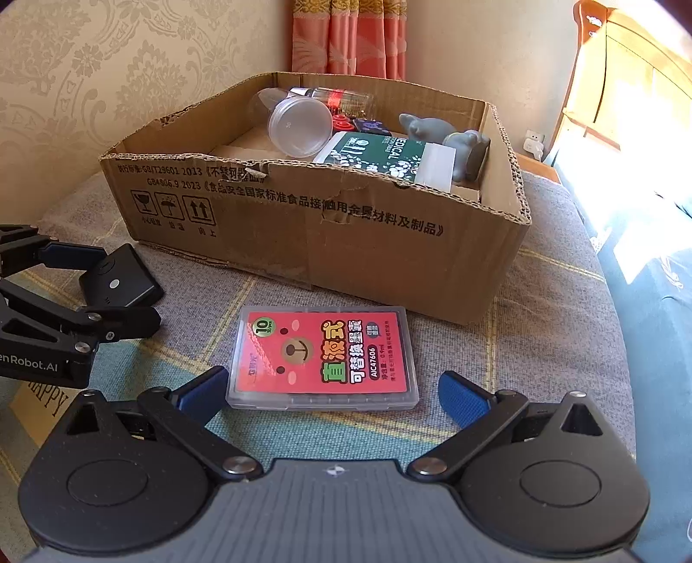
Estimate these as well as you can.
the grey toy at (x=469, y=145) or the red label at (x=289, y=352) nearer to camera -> It looks like the red label is nearer.
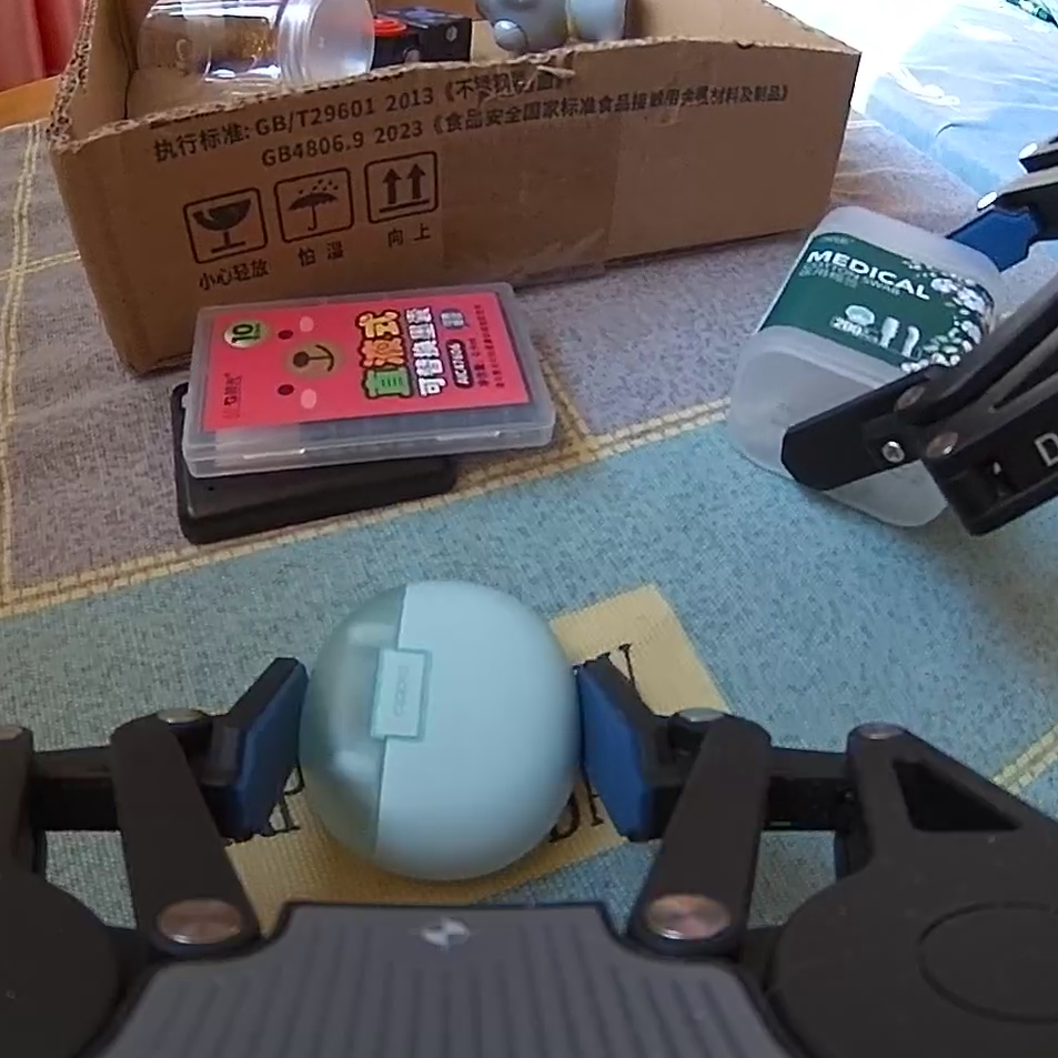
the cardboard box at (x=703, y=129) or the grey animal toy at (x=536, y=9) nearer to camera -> It looks like the cardboard box is nearer.
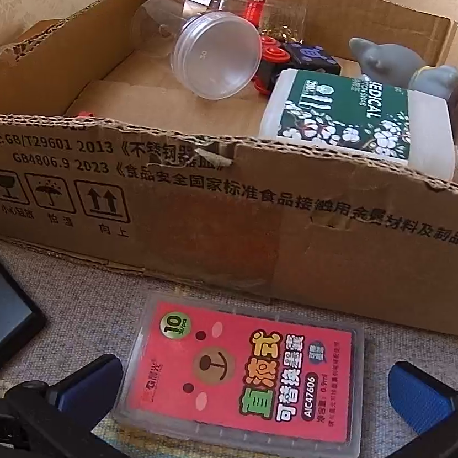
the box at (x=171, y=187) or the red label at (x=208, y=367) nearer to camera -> It looks like the box is nearer.
